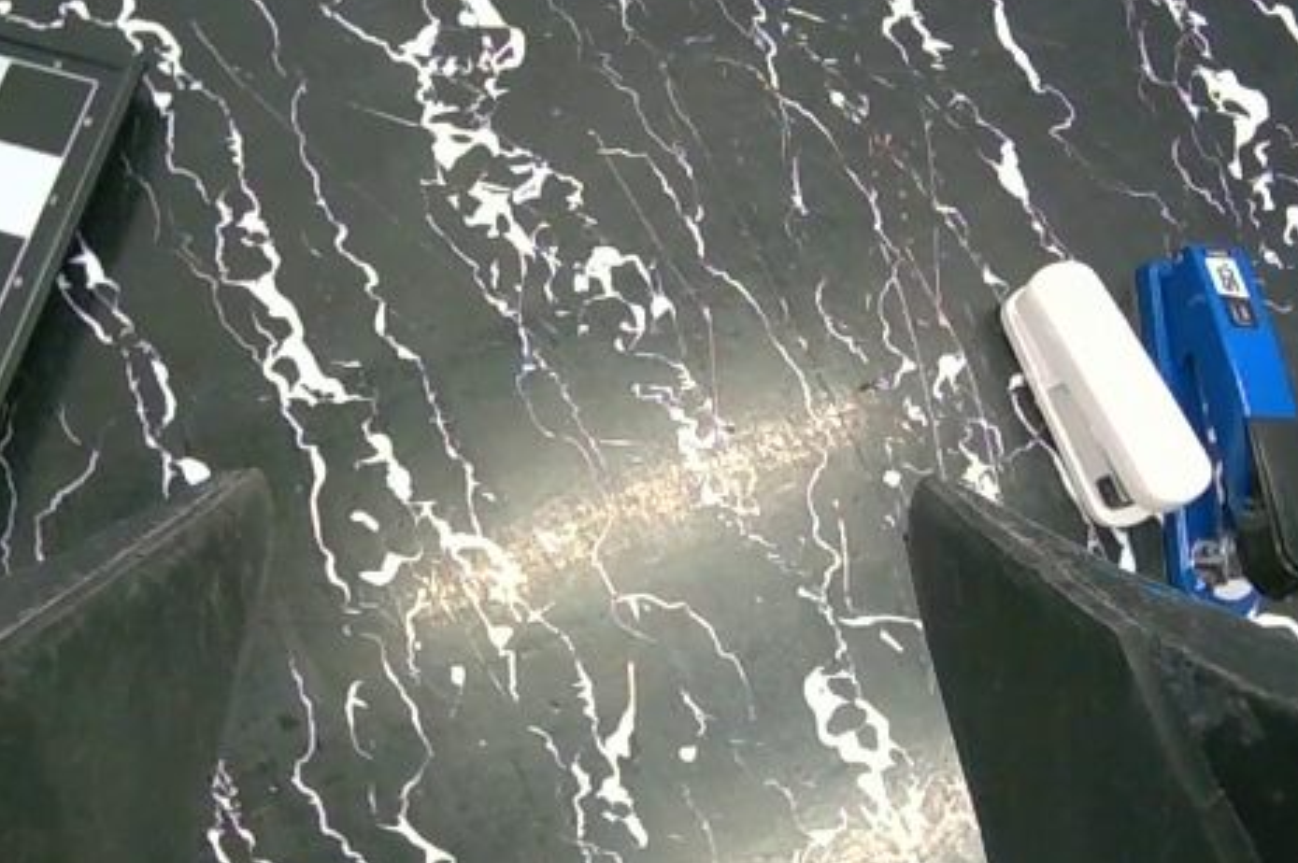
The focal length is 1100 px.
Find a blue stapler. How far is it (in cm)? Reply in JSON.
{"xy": [1268, 514], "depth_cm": 39.9}
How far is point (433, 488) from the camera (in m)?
0.43
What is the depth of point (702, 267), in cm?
46.6
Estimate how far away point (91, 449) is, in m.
0.42
